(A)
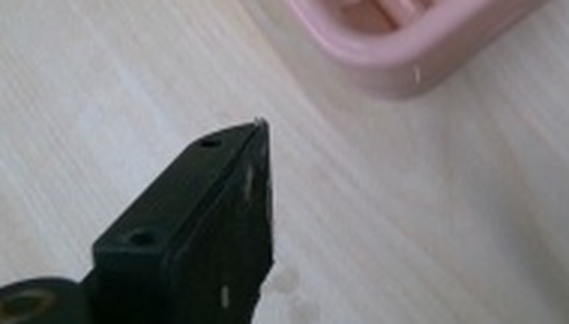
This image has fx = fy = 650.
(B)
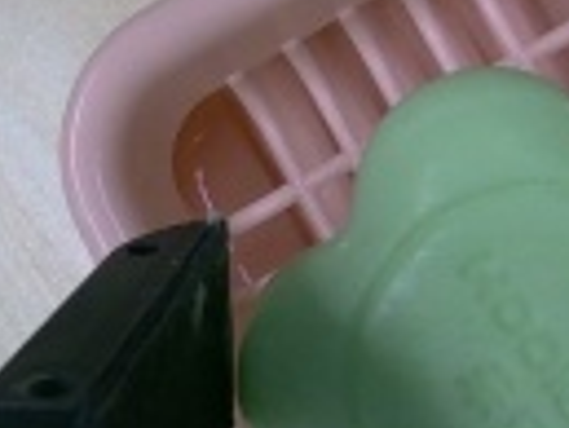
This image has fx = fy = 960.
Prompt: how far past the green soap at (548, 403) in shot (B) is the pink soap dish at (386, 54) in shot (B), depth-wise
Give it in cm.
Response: about 4.0 centimeters

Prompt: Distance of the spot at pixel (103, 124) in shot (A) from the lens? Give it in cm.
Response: about 20.3 centimeters

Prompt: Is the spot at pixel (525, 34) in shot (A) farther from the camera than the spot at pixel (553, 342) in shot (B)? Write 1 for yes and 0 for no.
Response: 1

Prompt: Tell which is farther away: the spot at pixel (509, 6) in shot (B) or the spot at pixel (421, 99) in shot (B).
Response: the spot at pixel (509, 6) in shot (B)

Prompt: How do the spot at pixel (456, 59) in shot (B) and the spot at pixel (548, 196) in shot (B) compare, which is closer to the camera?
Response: the spot at pixel (548, 196) in shot (B)

